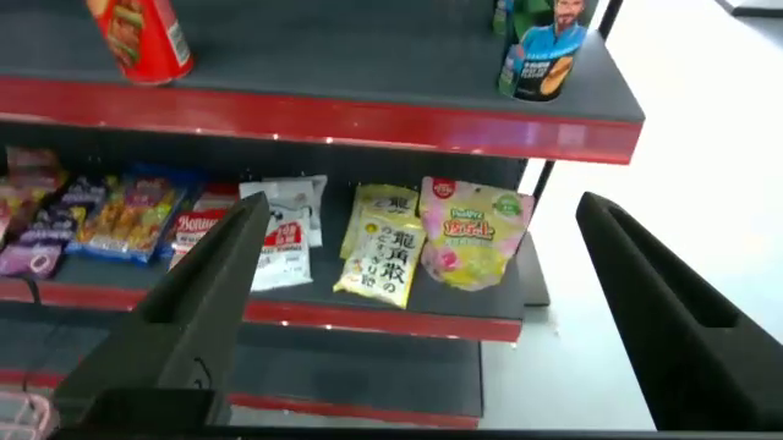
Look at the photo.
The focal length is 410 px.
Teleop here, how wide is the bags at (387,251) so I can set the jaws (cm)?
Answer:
11.7 centimeters.
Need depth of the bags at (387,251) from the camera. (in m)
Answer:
0.750 meters.
